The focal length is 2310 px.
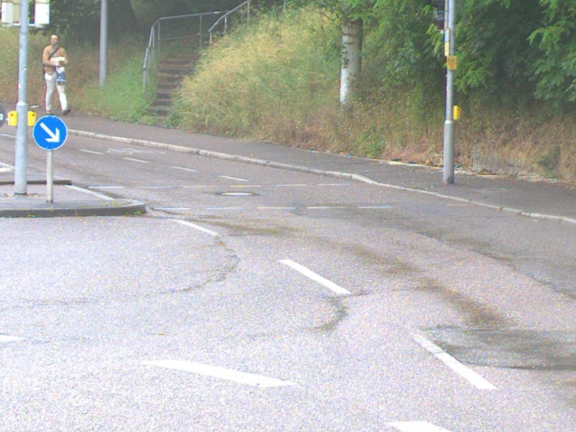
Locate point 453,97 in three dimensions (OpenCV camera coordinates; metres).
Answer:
(2.78, -1.98, 38.69)

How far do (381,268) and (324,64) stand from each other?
929 inches

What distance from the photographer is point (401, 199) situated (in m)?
31.5

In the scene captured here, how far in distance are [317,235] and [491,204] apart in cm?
618

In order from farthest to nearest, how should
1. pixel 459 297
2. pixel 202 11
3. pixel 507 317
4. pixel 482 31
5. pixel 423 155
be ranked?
pixel 202 11 → pixel 423 155 → pixel 482 31 → pixel 459 297 → pixel 507 317

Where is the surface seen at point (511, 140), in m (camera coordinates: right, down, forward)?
(3.52, -1.17, 36.23)

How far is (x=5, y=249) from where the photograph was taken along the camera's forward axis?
22.7 meters

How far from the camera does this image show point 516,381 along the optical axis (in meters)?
13.6

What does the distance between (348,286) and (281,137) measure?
79.4 ft

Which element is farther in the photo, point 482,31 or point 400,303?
point 482,31

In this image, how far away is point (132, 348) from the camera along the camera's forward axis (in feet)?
49.0

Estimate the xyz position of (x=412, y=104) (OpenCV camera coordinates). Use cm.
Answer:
(218, -194, 4040)

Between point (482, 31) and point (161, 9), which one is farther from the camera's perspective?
point (161, 9)

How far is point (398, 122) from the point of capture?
132 feet

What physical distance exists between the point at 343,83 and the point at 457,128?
6.06 m

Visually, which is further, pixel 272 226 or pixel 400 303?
pixel 272 226

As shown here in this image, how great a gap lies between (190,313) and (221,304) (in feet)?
2.37

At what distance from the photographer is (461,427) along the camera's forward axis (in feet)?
37.9

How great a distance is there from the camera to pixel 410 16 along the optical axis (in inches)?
1487

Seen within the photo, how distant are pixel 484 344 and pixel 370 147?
83.3 feet

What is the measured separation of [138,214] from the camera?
92.0 ft

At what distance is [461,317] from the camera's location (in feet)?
55.5

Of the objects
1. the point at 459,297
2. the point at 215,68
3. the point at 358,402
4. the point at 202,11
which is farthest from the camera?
the point at 202,11
